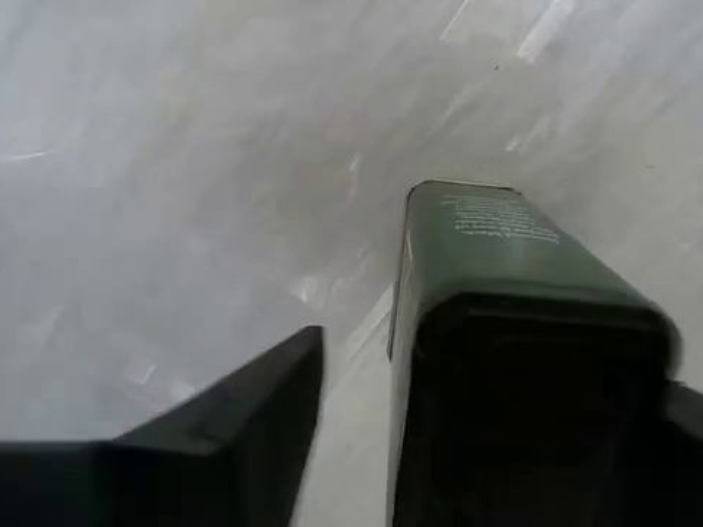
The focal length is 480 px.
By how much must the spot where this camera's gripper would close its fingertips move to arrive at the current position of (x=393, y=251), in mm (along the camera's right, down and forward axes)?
(-8, -24, 35)

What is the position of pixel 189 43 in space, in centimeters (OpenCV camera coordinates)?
(-4.2, -5.8, 12.9)

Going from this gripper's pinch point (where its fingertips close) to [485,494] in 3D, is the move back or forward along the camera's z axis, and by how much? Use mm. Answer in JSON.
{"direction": "back", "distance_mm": 42}

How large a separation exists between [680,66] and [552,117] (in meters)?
0.04

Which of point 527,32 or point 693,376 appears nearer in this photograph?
point 527,32

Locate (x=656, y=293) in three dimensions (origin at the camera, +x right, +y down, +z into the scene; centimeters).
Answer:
(9.5, 0.9, 13.8)

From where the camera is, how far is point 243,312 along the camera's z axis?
155mm

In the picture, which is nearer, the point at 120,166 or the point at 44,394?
the point at 120,166

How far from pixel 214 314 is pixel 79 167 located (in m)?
0.06

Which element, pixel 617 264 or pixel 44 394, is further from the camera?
pixel 44 394

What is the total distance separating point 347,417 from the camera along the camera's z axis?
0.541 ft

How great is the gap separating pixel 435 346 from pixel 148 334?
0.13m

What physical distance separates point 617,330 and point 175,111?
0.12 meters

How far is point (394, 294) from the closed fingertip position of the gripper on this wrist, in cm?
4.1

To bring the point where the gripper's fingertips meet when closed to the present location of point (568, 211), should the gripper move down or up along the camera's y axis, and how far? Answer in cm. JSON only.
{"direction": "up", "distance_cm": 3.5}

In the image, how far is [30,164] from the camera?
5.72 inches

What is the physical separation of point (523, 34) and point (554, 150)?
0.03 meters

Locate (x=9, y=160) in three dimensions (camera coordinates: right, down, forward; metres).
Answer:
(-0.098, -0.030, 0.145)

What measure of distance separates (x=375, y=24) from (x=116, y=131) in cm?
7.8

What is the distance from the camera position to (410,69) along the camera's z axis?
0.411 ft

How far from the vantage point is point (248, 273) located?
0.15 meters

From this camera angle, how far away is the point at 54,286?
0.518 ft

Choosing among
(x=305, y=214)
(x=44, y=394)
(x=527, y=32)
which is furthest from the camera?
(x=44, y=394)

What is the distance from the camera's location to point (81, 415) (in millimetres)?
175

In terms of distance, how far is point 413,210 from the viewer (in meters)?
0.12

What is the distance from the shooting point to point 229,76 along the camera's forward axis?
0.13 m

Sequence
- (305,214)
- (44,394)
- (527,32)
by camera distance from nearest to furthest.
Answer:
(527,32), (305,214), (44,394)
